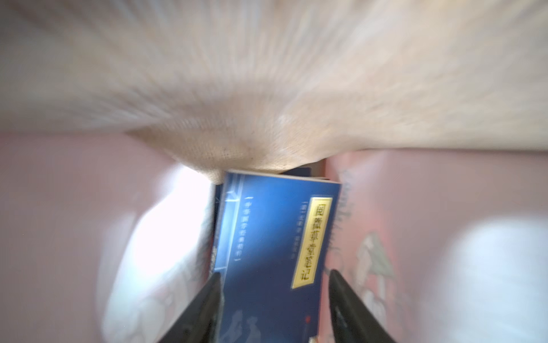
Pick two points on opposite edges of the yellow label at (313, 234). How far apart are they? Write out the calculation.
True size ≈ 7.5 cm
Edges: (303, 285), (321, 197)
Apparent size = sqrt((321 - 303)^2 + (285 - 197)^2) = 90 px
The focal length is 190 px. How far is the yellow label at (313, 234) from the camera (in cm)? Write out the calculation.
Distance = focal length * true size / apparent size = 190 * 7.5 / 90 = 15.8 cm
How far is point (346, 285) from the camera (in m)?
0.080
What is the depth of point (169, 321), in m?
0.136
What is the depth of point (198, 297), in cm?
7.6
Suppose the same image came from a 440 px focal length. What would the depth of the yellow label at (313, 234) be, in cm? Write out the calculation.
Distance = focal length * true size / apparent size = 440 * 7.5 / 90 = 36.7 cm
